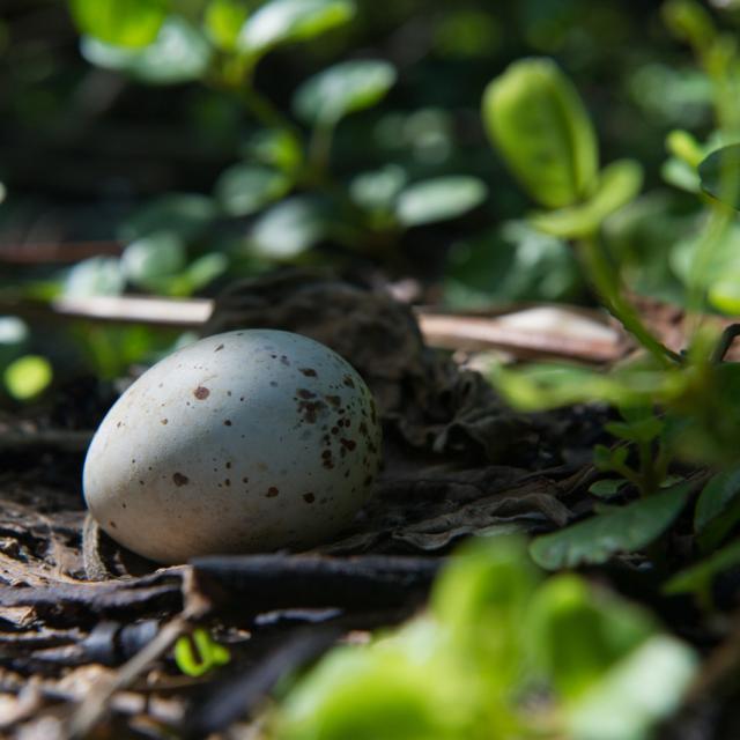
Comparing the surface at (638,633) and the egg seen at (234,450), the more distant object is the egg seen at (234,450).
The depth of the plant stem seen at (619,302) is 15.3 centimeters.
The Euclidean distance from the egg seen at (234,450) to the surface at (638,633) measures 6.2 centimeters.
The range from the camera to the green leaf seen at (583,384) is 13.5 centimeters.
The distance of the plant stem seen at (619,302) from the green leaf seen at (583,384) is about 2.1 centimeters.
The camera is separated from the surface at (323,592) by 14.6 centimeters.
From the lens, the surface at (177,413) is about 17.1 centimeters away.
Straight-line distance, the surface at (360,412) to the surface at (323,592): 3.4 centimeters.
